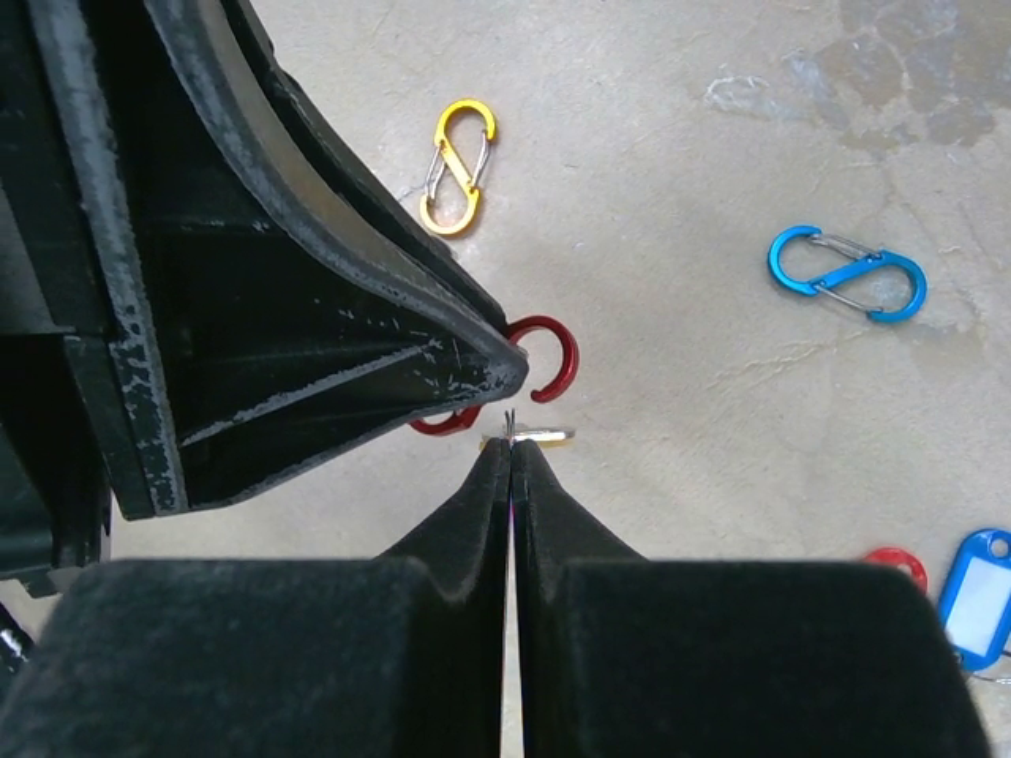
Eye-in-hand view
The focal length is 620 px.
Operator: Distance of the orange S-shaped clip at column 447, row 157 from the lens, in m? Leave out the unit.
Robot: 0.236
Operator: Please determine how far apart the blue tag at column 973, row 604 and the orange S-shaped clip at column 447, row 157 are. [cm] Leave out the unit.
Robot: 24.1
